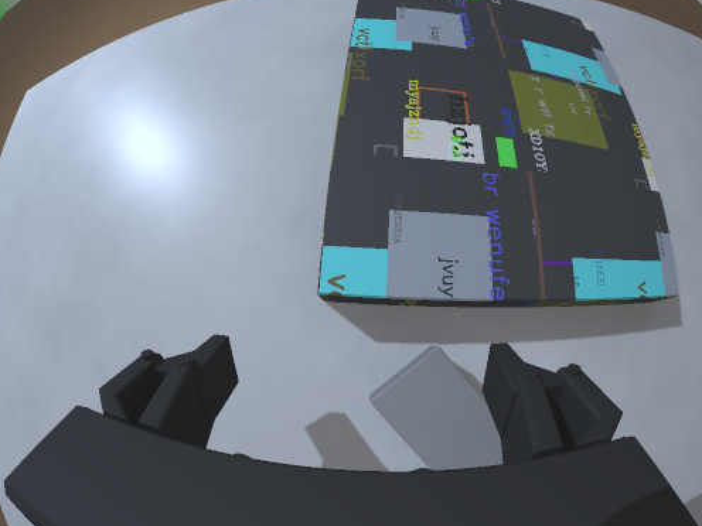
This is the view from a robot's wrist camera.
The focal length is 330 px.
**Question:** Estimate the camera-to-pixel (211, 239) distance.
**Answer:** approximately 16.2 centimeters

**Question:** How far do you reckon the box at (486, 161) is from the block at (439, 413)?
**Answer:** approximately 11.3 centimeters

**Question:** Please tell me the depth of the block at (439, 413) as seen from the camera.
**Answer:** approximately 12.1 centimeters

